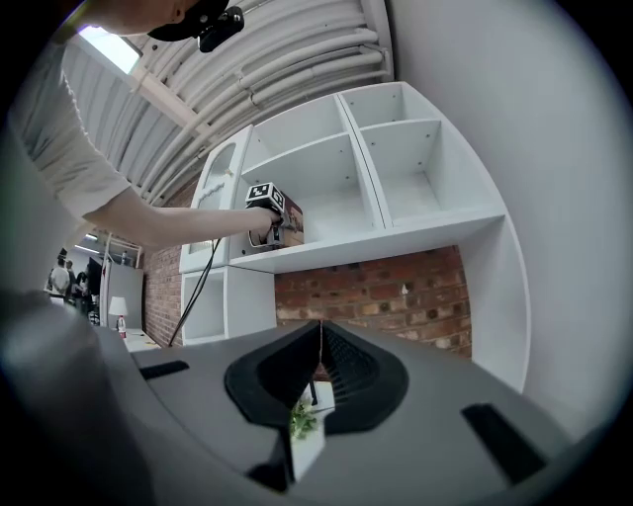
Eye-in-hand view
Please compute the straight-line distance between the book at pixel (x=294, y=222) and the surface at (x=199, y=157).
About 160.1 cm
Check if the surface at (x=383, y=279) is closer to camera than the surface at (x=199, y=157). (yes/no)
Yes
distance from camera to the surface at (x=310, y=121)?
About 55.6 cm
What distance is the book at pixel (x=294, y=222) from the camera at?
About 53.7 cm
